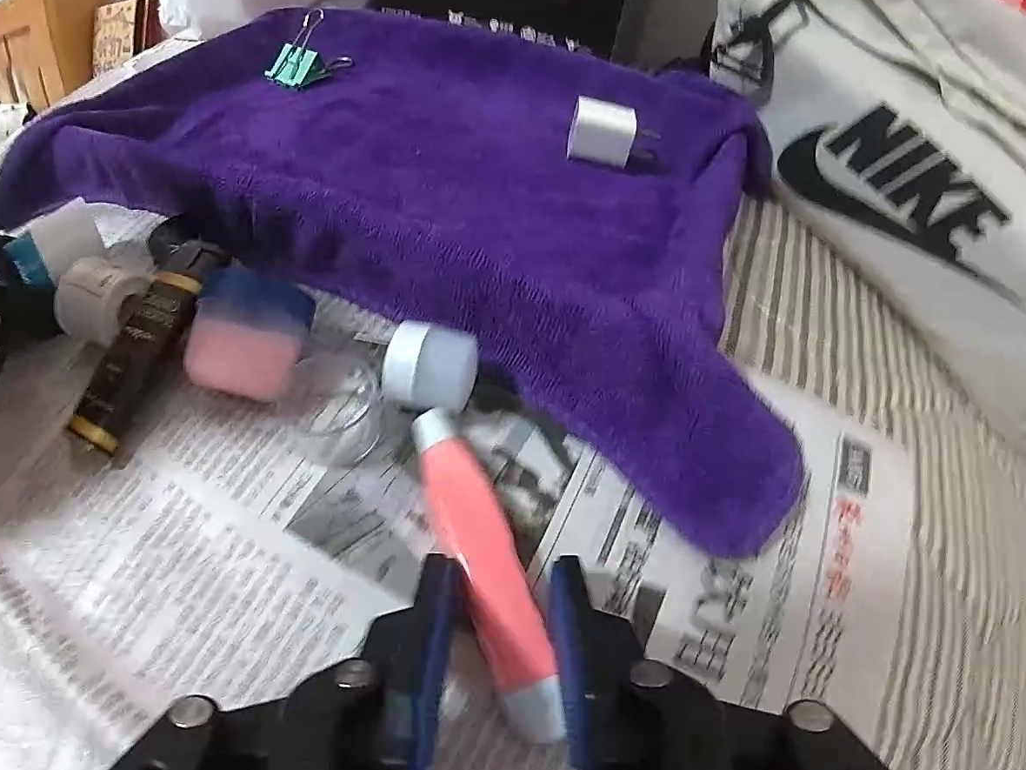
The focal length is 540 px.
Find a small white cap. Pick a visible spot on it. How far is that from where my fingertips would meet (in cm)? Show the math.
Where the fingertips would meet: at (507, 582), depth ~ 12.9 cm
Small white cap: at (429, 364), depth ~ 13.6 cm
Ahead = object depth - fingertip depth = 13.6 - 12.9 = 0.7 cm
Right of the fingertips ~ -2.0 cm
Down from the fingertips ~ -5.5 cm
Total distance = sqrt(ahead**2 + right**2 + down**2) = sqrt(0.7**2 + (-2.0)**2 + (-5.5)**2) = 5.9 cm
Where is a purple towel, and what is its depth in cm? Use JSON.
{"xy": [415, 186], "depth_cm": 20.7}
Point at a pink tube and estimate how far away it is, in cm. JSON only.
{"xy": [463, 509], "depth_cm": 12.6}
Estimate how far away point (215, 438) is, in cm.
14.1
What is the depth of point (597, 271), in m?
0.188
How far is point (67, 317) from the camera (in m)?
0.132
